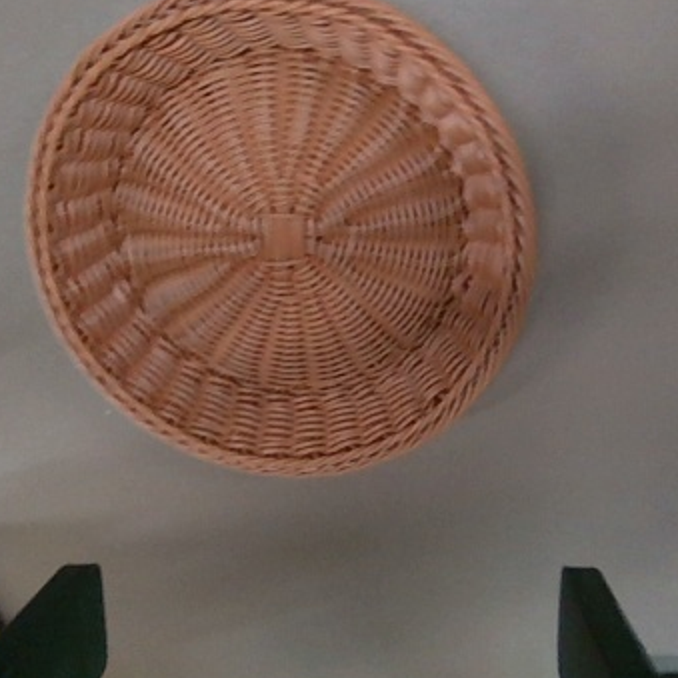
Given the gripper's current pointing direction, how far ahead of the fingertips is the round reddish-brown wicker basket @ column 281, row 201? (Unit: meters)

The round reddish-brown wicker basket @ column 281, row 201: 0.329 meters.

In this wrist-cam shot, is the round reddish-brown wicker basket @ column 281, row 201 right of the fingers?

No

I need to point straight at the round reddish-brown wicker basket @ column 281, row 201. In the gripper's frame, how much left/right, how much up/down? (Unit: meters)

Shift 0.056 meters left and 0.078 meters up.

